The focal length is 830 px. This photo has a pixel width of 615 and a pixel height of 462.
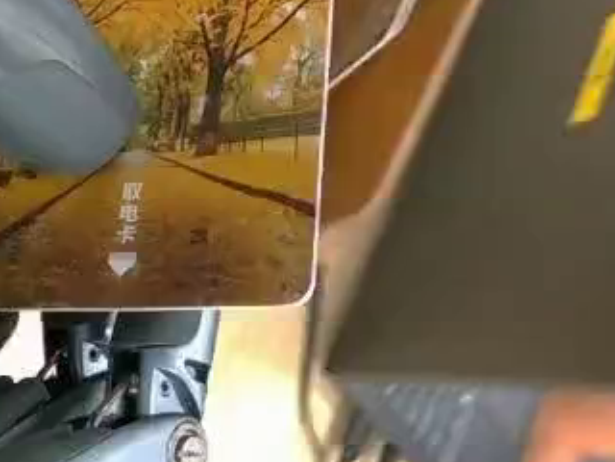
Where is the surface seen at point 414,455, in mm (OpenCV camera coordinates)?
(60, 131, 504)

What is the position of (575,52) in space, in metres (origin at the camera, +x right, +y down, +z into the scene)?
(0.134, -0.091, 0.470)

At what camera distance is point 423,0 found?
0.924 feet

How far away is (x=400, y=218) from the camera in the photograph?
480 millimetres

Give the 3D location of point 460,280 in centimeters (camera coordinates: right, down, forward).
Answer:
(7.0, 2.4, 41.9)

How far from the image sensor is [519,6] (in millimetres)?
530

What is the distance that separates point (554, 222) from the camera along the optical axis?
1.315 feet

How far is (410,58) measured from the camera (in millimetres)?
266

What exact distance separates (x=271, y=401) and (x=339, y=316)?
0.214ft

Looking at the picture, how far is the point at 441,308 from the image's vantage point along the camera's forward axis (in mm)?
414

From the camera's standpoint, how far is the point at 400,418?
49.1cm

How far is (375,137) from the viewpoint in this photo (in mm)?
252

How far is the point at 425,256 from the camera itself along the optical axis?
1.466ft

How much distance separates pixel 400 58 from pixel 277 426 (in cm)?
22.7
